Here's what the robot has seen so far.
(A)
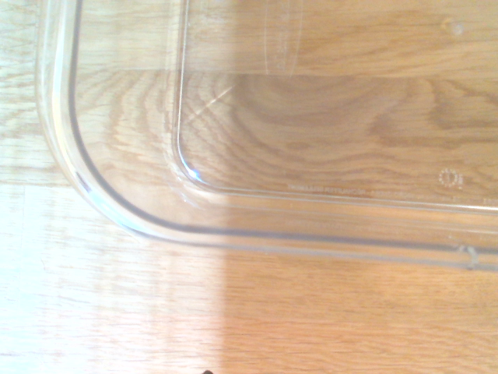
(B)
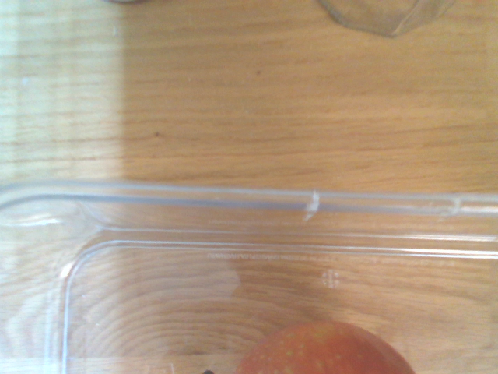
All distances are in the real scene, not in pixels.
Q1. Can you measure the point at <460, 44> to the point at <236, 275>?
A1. About 14.8 cm apart.

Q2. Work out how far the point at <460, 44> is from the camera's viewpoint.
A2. It's roughly 22.0 cm from the lens.

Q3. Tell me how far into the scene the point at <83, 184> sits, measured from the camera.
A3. It's about 20.7 cm away.

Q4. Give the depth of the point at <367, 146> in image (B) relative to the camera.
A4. That's 21.4 cm.

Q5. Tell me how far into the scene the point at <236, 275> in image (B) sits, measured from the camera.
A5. Close to 20.7 cm.

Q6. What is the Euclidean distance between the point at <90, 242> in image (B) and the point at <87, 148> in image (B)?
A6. Looks like 4.1 cm.

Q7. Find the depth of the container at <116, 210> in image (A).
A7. Roughly 28.1 cm from the viewpoint.

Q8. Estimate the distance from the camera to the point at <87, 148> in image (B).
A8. Around 20.9 cm.

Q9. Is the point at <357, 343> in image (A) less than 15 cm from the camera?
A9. No.

